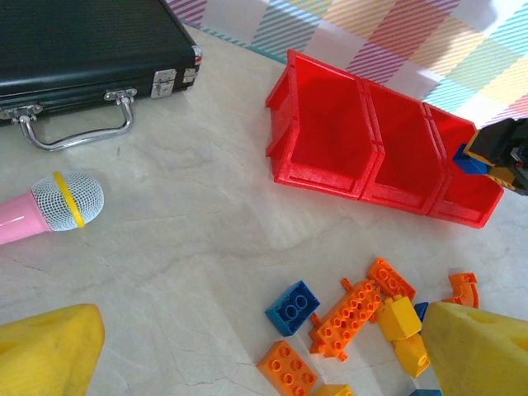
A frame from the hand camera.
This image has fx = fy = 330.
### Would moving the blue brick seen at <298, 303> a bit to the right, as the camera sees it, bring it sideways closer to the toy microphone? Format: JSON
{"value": "no"}

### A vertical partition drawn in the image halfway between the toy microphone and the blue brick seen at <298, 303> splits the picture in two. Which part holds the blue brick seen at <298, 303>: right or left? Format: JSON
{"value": "right"}

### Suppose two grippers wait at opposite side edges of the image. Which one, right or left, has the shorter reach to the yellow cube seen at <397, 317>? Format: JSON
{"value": "right"}

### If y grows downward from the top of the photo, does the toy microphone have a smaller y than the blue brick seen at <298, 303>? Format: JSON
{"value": "yes"}

